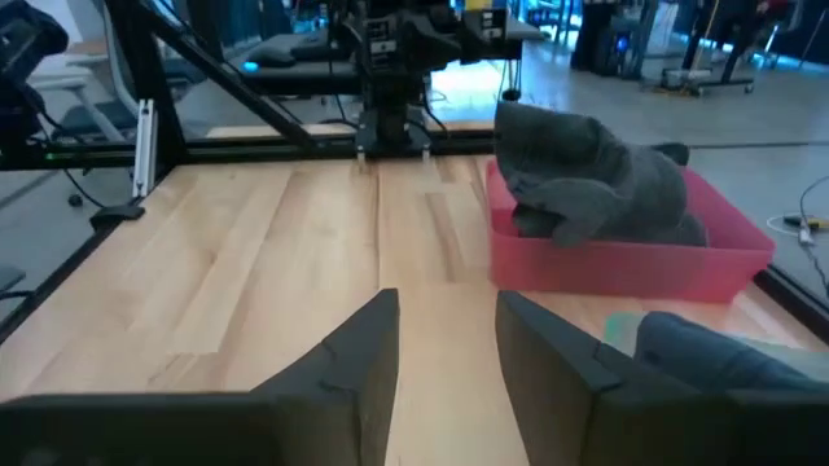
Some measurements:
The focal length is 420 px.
**How far from the tips of my gripper is the red bin seen at (623, 264)? Roughly is fine.**
About 33 cm straight-line.

